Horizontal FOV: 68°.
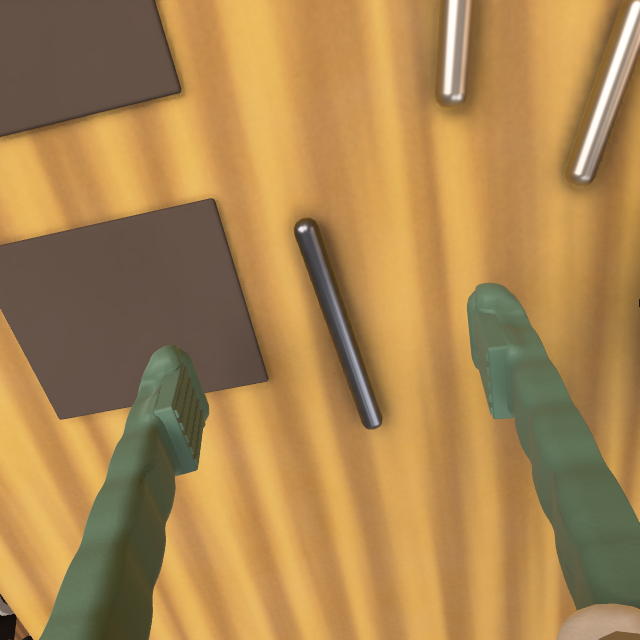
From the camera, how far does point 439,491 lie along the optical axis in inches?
10.31

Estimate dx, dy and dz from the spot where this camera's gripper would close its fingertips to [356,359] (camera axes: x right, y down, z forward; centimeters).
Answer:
(1.2, 0.5, 4.0)

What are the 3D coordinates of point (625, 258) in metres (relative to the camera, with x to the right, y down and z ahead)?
(0.134, -0.027, 0.207)

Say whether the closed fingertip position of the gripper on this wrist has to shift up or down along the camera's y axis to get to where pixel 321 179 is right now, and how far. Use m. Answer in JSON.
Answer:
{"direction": "up", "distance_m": 0.071}

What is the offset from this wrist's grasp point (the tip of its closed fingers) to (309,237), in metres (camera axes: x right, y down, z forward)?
(-0.009, -0.047, 0.016)

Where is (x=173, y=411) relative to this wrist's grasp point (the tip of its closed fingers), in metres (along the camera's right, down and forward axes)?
(-0.048, 0.014, -0.034)

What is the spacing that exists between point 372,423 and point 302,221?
0.103m

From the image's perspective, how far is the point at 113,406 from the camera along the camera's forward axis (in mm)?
236

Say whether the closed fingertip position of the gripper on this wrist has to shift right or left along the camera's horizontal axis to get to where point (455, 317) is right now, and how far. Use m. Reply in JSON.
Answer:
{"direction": "right", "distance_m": 0.058}

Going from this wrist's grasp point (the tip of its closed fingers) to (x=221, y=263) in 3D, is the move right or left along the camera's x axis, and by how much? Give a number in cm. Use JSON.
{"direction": "left", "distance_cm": 4.7}

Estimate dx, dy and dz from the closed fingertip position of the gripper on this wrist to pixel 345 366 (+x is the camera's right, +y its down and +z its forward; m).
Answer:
(0.007, 0.008, 0.042)

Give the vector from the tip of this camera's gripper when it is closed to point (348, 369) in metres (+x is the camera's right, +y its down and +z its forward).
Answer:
(0.009, 0.010, 0.042)

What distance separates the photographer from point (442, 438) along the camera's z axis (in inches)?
9.72

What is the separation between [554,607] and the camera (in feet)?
0.987

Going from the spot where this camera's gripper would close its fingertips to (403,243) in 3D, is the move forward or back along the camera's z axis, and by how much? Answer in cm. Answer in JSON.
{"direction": "forward", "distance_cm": 2.8}

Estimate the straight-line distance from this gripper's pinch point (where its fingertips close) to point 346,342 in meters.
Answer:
0.037

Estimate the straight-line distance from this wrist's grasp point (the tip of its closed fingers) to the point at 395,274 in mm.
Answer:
56

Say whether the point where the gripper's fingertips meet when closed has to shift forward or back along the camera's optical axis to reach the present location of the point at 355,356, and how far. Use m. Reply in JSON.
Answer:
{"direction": "forward", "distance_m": 0.039}
